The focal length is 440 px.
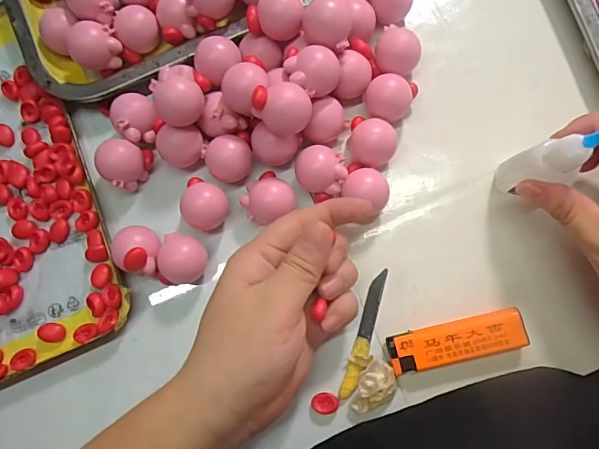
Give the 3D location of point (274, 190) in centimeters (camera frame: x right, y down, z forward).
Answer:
(-1.5, -2.1, 26.7)

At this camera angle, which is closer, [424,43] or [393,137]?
[393,137]

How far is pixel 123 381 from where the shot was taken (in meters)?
0.278

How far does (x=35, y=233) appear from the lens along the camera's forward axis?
0.286 metres

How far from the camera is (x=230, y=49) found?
0.892 feet

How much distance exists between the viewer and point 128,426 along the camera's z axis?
0.717ft

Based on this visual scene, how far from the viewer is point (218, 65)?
0.266 metres

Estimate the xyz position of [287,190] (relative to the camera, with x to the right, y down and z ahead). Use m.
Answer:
(-0.007, -0.021, 0.270)

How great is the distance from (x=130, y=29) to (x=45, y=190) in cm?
11.9

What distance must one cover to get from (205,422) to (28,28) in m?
0.280

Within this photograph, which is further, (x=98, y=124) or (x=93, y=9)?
(x=98, y=124)

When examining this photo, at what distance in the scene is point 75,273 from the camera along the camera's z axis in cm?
28.2

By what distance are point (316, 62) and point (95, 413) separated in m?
0.255

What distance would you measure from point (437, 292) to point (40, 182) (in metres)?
0.266

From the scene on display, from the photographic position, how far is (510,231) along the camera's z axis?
27.6cm

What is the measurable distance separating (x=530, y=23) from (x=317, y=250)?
0.225m

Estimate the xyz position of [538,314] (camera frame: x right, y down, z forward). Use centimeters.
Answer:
(14.7, 5.5, 26.9)

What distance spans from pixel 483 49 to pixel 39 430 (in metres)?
0.384

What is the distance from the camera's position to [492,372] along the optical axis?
0.267 metres

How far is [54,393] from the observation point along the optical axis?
0.275m

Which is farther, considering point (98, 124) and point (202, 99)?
point (98, 124)
